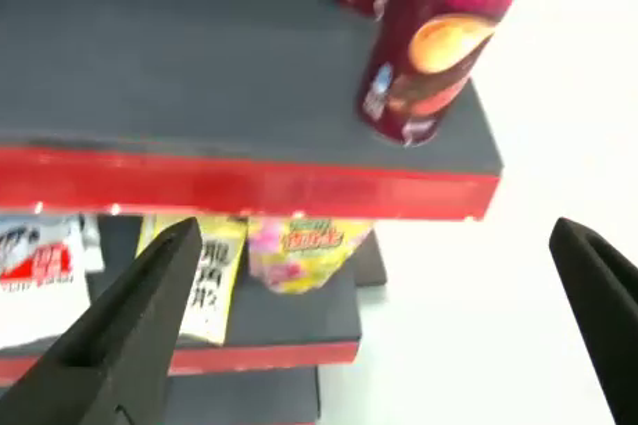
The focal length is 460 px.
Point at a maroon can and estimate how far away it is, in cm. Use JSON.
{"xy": [437, 32], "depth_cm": 23.9}
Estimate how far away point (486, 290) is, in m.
1.323
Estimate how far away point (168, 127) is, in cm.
28.0
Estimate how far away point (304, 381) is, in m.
1.030
